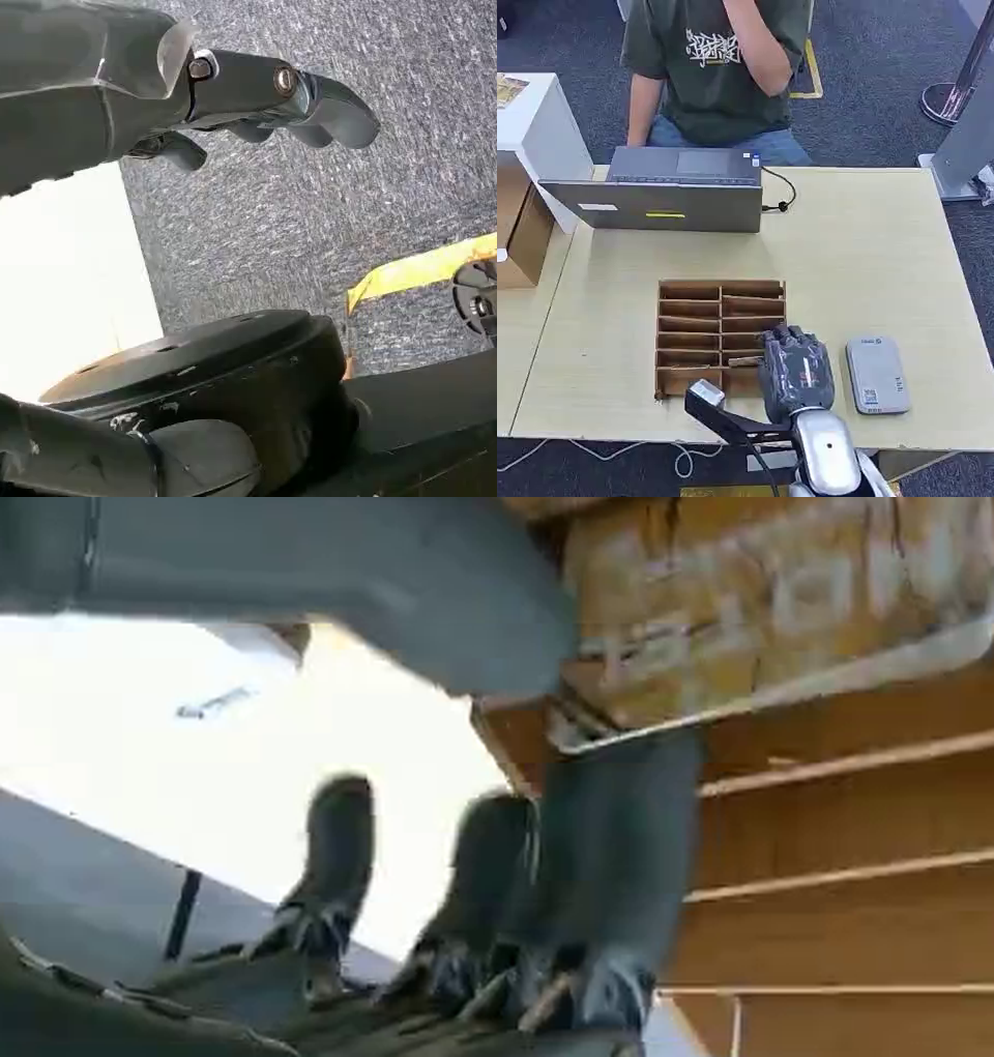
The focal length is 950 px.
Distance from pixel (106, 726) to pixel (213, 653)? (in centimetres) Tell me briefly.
Close to 13.8 centimetres.
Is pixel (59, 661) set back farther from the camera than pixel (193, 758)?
No.
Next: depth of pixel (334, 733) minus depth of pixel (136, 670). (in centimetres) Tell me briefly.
Around 8.1 centimetres deeper.
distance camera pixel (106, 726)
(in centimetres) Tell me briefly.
Somewhere near 39.2 centimetres.
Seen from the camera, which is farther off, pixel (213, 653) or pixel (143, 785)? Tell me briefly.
Pixel (143, 785) is the farther one.
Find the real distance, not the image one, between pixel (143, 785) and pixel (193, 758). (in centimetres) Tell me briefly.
About 4.9 centimetres apart.
